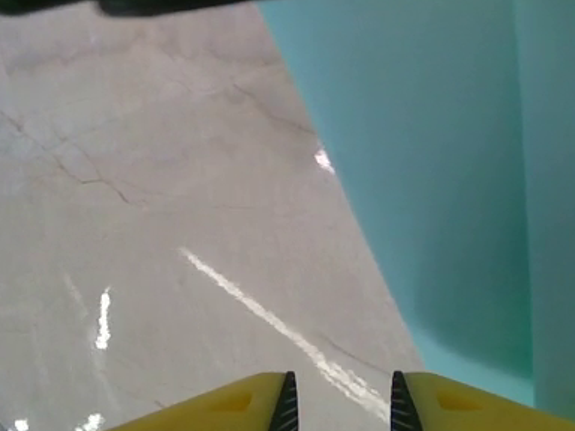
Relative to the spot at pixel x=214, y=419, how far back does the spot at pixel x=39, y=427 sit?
6.8 in
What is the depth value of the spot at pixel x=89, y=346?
8.0 in
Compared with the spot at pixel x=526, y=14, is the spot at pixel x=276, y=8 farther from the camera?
Yes
